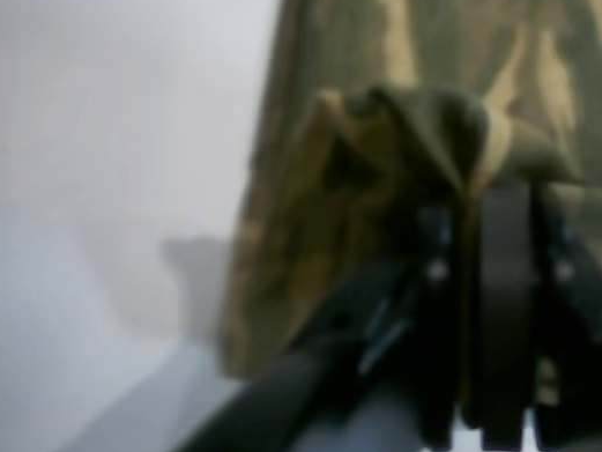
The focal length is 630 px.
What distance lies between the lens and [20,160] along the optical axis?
0.178 meters

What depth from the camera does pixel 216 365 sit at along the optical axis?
168 mm

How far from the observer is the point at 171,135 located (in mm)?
181

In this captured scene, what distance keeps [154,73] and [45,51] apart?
25 millimetres

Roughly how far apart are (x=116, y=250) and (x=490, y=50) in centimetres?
12.4

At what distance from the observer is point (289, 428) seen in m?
0.069

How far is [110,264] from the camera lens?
0.566 ft

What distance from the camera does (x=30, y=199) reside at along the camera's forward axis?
6.92 inches

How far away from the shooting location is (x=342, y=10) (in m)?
0.200

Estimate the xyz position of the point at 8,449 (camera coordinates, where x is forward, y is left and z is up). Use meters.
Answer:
(0.162, 0.063, -0.050)

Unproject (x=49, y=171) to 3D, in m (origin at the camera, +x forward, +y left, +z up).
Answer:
(0.178, 0.058, 0.013)

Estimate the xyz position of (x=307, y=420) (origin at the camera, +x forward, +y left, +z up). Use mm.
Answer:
(71, -1, -21)

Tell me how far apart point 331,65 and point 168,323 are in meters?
0.086

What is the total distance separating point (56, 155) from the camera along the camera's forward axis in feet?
0.586

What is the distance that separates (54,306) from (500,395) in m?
0.114

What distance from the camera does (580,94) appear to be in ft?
0.622

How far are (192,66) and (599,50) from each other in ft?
0.412

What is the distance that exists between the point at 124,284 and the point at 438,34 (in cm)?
11.9
